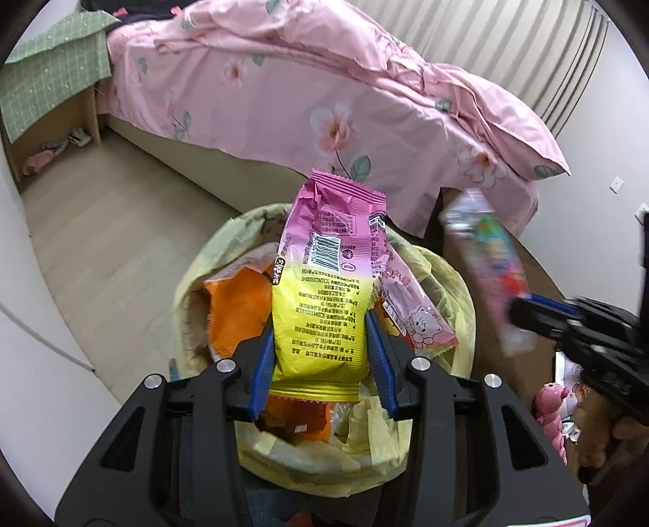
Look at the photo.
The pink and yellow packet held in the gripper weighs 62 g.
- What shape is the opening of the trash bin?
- Round
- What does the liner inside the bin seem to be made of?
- Thin plastic
- Relative to the camera, is the snack bag at column 325, row 292 farther off than the spot at column 460, row 367? Answer yes or no.
- No.
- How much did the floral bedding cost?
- I can't tell the price of the bedding from this photo.
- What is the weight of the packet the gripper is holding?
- The packet in the gripper weighs 62 g.
